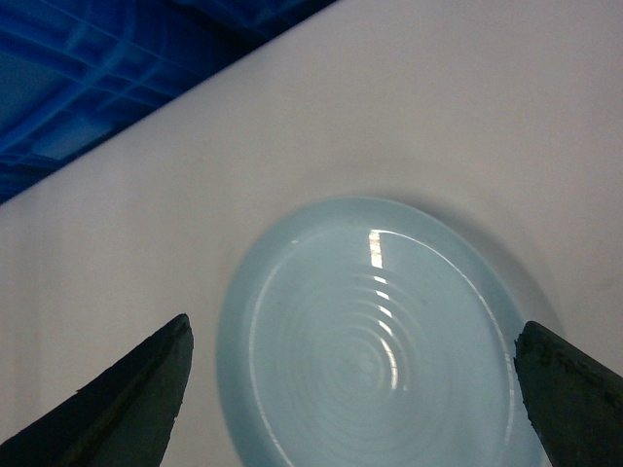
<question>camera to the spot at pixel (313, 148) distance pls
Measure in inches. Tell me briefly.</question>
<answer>The depth of the spot at pixel (313, 148) is 9 inches.</answer>
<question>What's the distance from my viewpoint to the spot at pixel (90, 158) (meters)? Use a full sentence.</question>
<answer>From the lens, the spot at pixel (90, 158) is about 0.39 meters away.</answer>
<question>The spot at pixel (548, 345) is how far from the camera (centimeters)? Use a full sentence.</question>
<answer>The spot at pixel (548, 345) is at a depth of 9 centimeters.</answer>
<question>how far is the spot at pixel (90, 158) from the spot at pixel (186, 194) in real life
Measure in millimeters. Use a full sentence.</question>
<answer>The estimated distance from the spot at pixel (90, 158) to the spot at pixel (186, 194) is 161 millimeters.</answer>
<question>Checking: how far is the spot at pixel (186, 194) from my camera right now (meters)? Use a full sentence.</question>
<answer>Relative to the camera, the spot at pixel (186, 194) sits at a depth of 0.31 meters.</answer>
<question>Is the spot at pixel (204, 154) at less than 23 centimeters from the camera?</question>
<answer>no</answer>
